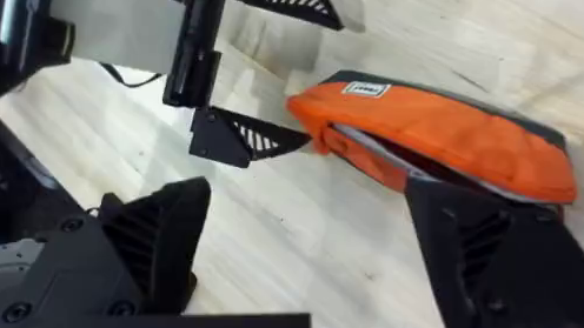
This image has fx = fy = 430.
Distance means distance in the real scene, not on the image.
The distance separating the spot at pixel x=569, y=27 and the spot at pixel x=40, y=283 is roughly 0.359 m.
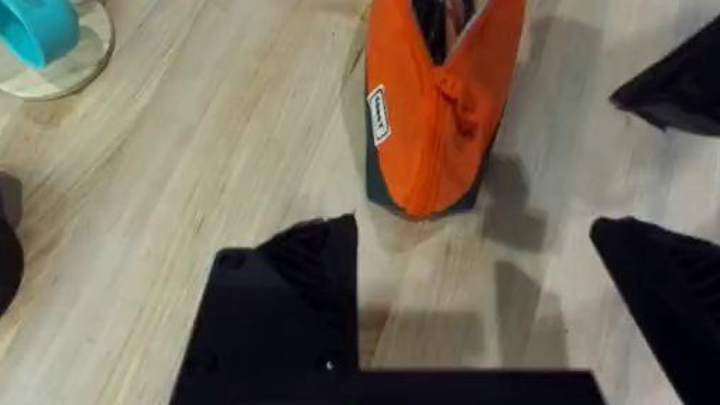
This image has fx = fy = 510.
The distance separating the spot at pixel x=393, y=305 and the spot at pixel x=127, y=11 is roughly 0.318 m.
